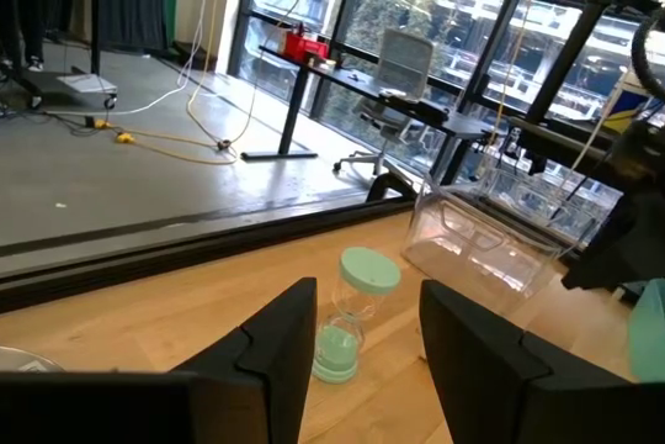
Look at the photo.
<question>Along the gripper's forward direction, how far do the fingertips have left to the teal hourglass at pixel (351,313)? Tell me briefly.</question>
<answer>About 151 mm, forward only.</answer>
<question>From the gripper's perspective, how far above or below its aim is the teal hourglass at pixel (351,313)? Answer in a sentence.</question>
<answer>You need 101 mm down.</answer>
